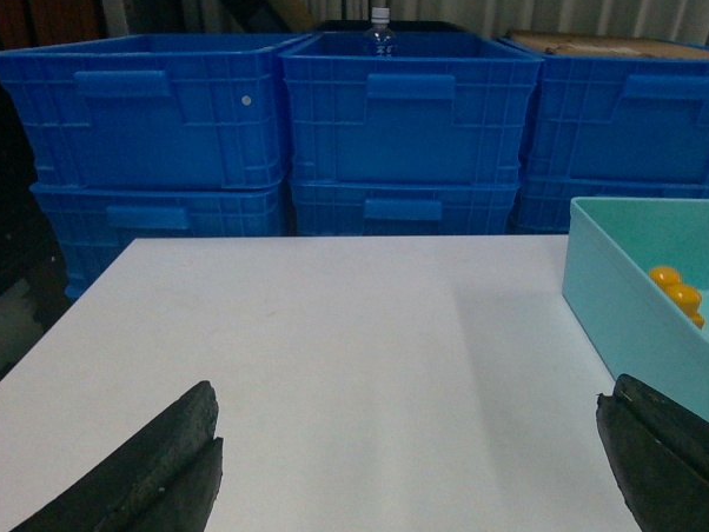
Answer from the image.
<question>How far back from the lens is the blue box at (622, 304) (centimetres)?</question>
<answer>36.0 cm</answer>
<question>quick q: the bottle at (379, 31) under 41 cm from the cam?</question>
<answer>No</answer>
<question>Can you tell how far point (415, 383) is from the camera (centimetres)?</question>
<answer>38.4 cm</answer>
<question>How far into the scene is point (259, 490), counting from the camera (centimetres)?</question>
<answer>30.0 cm</answer>
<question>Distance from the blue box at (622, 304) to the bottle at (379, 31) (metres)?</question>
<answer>0.674 m</answer>
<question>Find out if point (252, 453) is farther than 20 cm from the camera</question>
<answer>Yes</answer>
